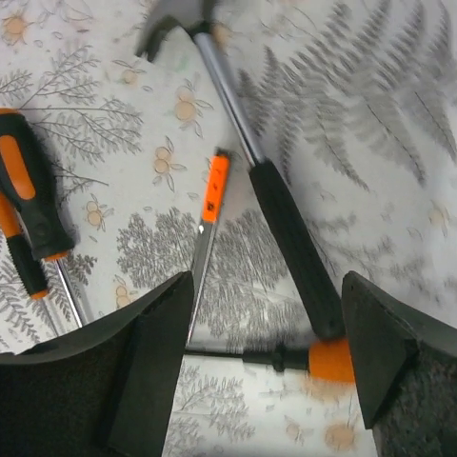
4 cm forward along the gripper axis — would that still leave it short of the thick orange screwdriver at column 22, row 170? True or false?
Answer: True
Estimate how far the thick orange screwdriver at column 22, row 170 sits to the left or right of the gripper tips. Give it in cm.
Answer: Left 14.8 cm
